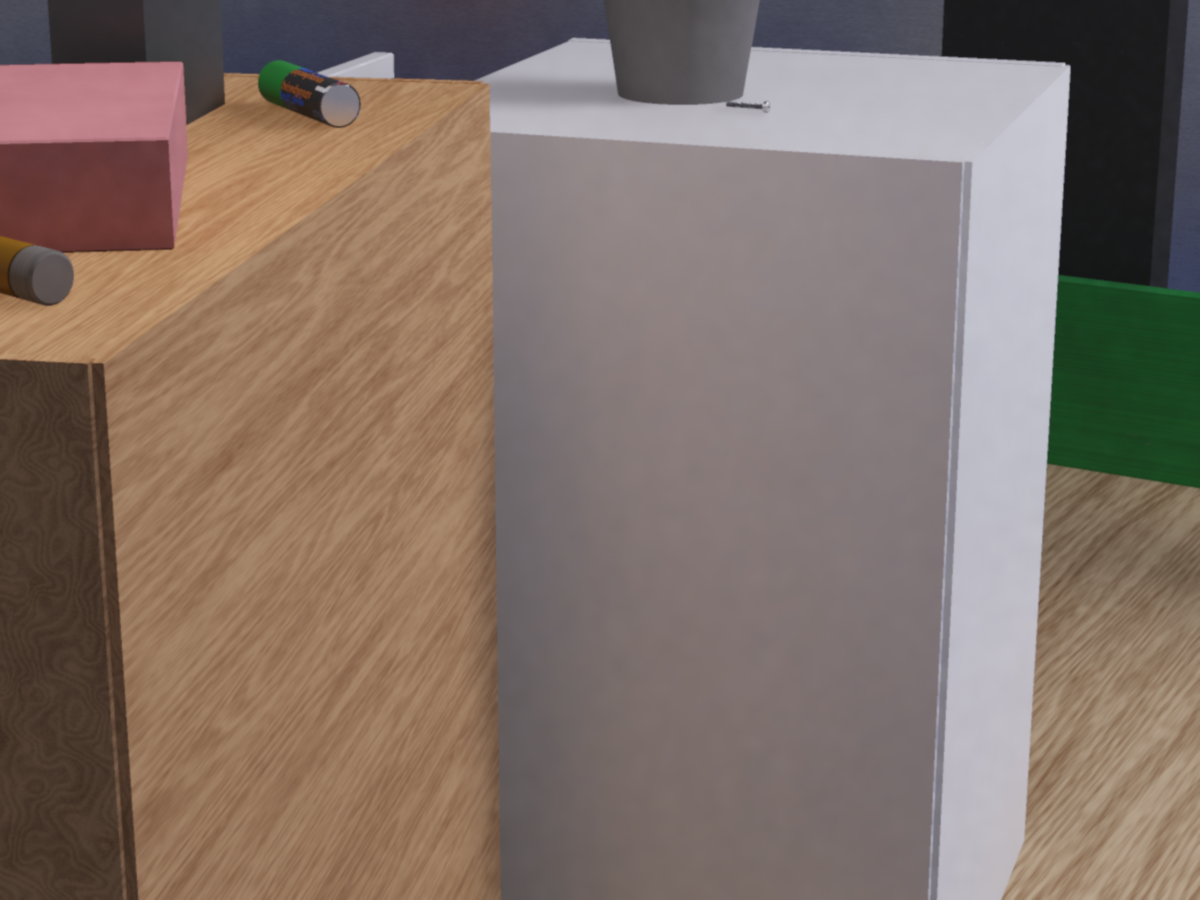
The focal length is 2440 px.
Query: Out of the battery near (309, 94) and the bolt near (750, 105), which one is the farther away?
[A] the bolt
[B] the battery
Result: A
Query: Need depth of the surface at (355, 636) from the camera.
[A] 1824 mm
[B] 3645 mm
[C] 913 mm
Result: C
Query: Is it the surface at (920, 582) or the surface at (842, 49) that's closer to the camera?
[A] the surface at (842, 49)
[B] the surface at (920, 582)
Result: B
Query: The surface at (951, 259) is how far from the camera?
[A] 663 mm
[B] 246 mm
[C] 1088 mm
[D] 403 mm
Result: C
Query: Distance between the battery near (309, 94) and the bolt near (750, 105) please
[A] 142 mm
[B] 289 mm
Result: B
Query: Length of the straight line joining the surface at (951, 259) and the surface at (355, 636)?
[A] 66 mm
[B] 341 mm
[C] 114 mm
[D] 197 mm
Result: B
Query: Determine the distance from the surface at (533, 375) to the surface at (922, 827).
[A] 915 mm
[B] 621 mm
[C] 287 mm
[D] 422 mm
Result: C
